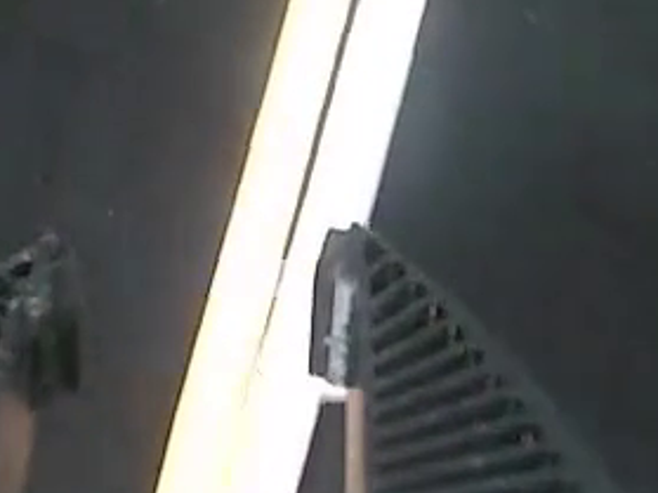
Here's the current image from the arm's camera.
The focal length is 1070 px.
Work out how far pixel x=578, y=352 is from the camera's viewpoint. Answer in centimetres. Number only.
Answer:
21.7
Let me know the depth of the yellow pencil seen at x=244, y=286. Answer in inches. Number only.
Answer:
7.9
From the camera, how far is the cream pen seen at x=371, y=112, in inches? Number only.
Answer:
8.1
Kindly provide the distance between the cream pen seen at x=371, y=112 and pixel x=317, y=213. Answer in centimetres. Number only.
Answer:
2.2
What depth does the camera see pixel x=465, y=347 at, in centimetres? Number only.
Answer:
11.4
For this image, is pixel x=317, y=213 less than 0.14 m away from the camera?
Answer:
no
